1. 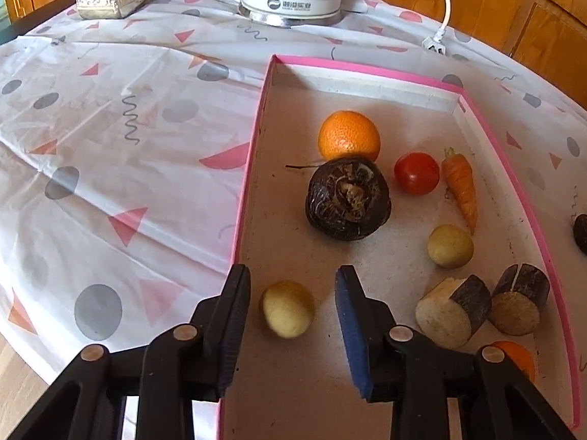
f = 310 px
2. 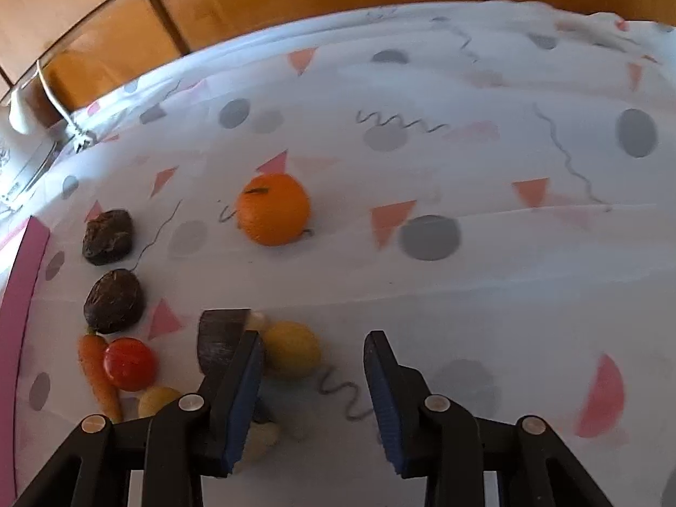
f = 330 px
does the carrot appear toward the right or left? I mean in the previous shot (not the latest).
Right
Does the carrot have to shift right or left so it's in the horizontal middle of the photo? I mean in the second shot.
Right
